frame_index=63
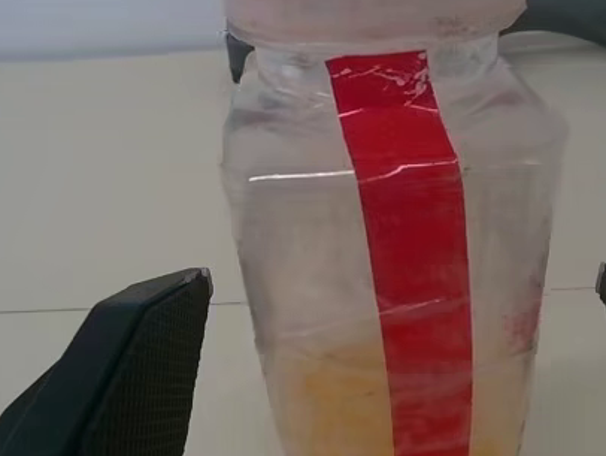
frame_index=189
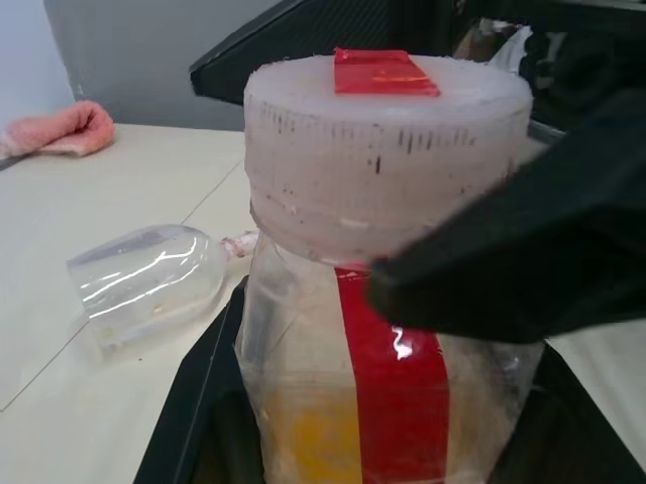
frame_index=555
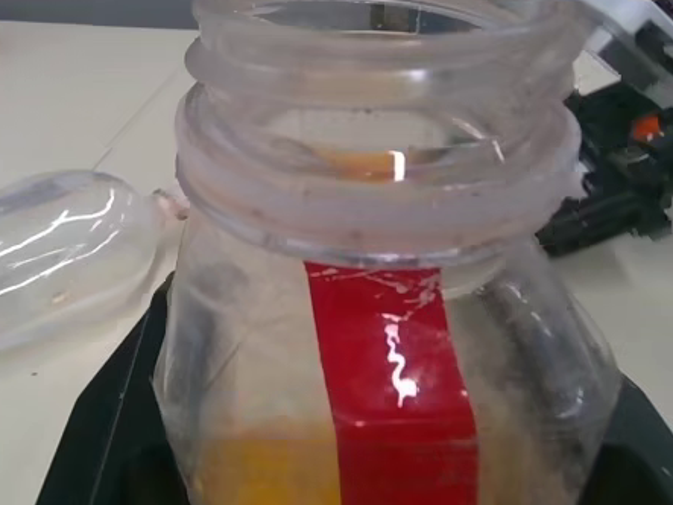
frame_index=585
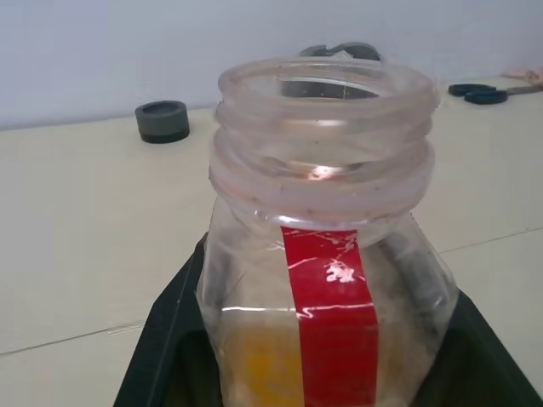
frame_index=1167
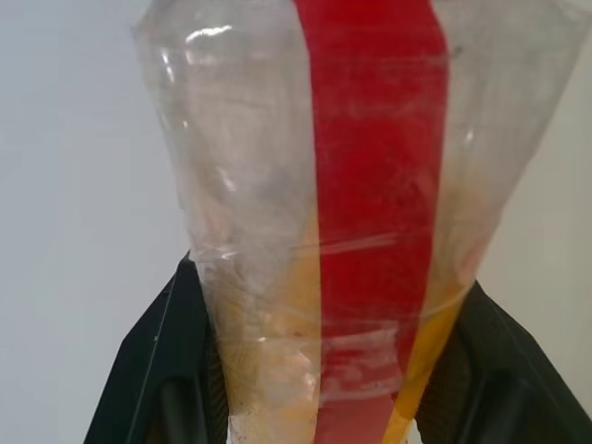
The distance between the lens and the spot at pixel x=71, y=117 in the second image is 56 cm.
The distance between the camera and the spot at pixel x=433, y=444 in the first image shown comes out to 9 cm.
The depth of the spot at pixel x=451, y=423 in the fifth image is 7 cm.
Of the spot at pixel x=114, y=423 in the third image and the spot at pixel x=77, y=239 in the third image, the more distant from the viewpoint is the spot at pixel x=77, y=239 in the third image.
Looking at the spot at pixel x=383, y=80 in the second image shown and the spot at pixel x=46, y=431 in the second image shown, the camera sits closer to the spot at pixel x=383, y=80 in the second image shown.
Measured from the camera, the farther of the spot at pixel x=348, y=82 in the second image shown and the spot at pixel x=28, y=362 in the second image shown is the spot at pixel x=28, y=362 in the second image shown.
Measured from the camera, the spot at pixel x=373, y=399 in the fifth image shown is 7 cm away.
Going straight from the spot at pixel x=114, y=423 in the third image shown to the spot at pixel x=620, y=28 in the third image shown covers 22 cm.
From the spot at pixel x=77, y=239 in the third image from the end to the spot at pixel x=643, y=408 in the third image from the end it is 22 cm.
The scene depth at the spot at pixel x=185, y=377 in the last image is 6 cm.
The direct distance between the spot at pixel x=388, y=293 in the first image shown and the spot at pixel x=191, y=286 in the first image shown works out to 3 cm.
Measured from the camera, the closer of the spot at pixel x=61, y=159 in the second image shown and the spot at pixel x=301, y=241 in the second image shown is the spot at pixel x=301, y=241 in the second image shown.
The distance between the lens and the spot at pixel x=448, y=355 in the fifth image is 7 cm.
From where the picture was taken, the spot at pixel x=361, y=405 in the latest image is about 7 cm away.
